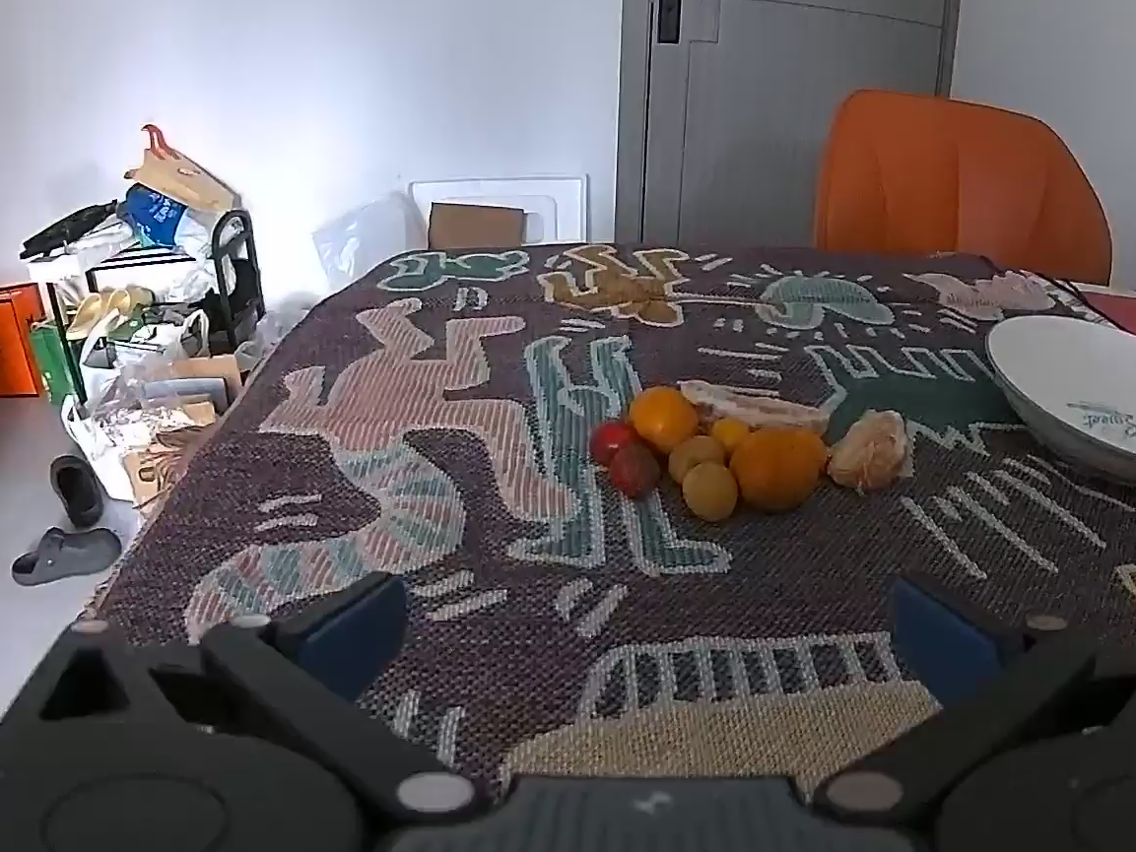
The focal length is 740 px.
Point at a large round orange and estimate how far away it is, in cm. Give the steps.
Position in the image: (662, 415)
Edges: (641, 392), (683, 440)
Size in the image = √((683 − 641)² + (440 − 392)²) = 64 px
Physical size ≈ 3.4 cm
Distance = focal length × physical size ÷ size in the image = 740 × 3.4 ÷ 64 = 39.3 cm
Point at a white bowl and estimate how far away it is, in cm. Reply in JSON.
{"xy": [1101, 392], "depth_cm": 45.8}
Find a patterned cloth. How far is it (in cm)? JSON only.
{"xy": [416, 427], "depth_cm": 38.8}
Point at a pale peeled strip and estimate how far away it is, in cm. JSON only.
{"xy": [870, 454], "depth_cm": 36.7}
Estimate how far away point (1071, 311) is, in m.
0.589
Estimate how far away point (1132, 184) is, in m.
1.097
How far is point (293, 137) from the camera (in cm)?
163.5
